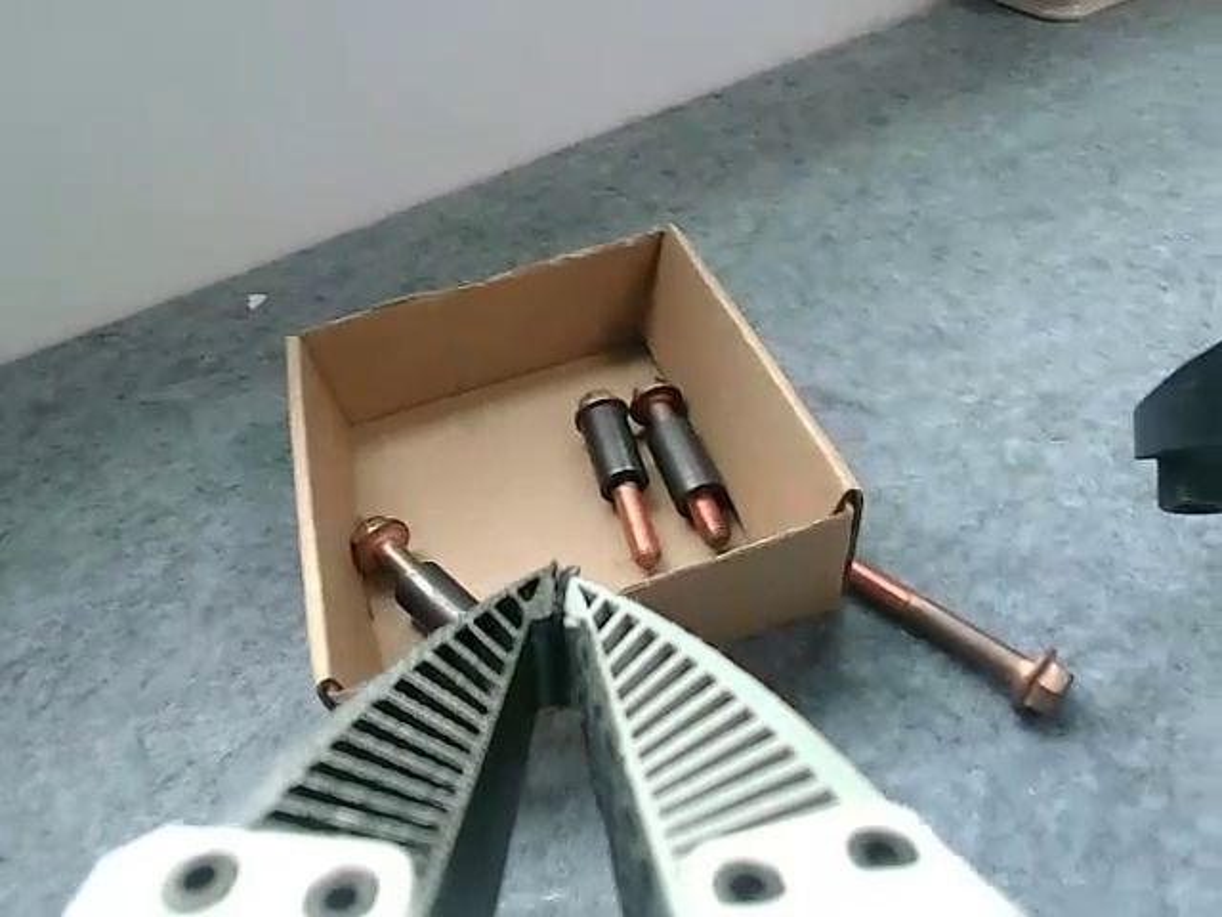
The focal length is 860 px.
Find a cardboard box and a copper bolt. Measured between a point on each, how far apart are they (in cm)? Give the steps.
Cardboard box: at (430, 400), depth ~ 35.9 cm
Copper bolt: at (1037, 679), depth ~ 23.6 cm
Offset in the image plane ~ 21.0 cm
Depth offset = 35.9 - 23.6 = 12.3 cm
Total distance = sqrt(offset in the image plane**2 + depth offset**2) = sqrt(21.0**2 + 12.3**2) = 24.3 cm
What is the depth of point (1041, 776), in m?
0.232
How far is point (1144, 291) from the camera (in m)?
0.355
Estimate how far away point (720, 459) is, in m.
0.307
